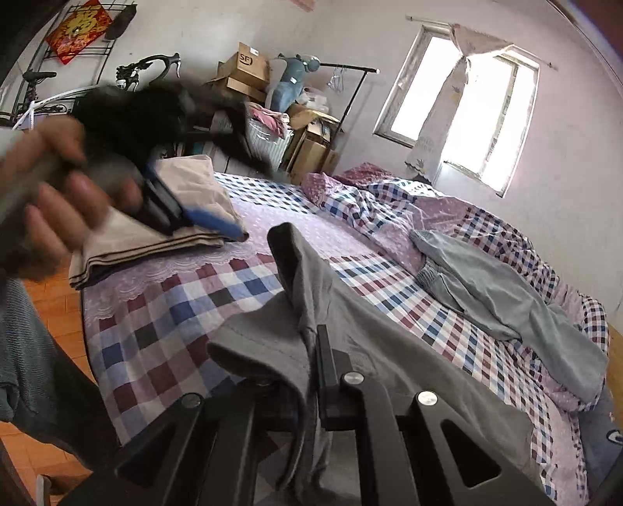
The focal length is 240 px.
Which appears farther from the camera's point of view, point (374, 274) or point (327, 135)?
point (327, 135)

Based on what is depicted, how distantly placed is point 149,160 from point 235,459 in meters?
0.175

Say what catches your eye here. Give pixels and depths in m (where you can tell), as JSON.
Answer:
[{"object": "bicycle", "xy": [158, 59]}, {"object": "window", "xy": [460, 117]}, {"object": "dark grey garment", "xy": [389, 350], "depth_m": 0.241}, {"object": "folded beige cloth", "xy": [187, 183], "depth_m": 0.376}, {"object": "checked bed cover", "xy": [164, 311], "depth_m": 0.218}]

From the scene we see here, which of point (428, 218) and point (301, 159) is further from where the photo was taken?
point (301, 159)

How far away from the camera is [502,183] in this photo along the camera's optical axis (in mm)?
1020

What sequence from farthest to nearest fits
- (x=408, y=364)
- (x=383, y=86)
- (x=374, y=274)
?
(x=383, y=86)
(x=374, y=274)
(x=408, y=364)

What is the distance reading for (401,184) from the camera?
97.1 cm

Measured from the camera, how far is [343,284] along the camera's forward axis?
0.315 metres

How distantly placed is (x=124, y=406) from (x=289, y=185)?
0.990 m

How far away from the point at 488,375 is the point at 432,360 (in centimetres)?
25.2

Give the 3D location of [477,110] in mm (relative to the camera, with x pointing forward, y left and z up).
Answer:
(983, -1098, 1033)

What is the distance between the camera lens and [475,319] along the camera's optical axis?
0.528m

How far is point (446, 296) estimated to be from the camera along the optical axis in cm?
56.9

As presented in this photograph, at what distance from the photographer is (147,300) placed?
224mm

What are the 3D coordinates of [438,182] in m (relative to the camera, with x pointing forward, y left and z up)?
(1.213, -0.783, 0.525)

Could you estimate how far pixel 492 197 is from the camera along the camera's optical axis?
1.024 meters

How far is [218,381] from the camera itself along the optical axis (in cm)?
17.9

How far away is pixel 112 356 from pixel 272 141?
1.323 meters
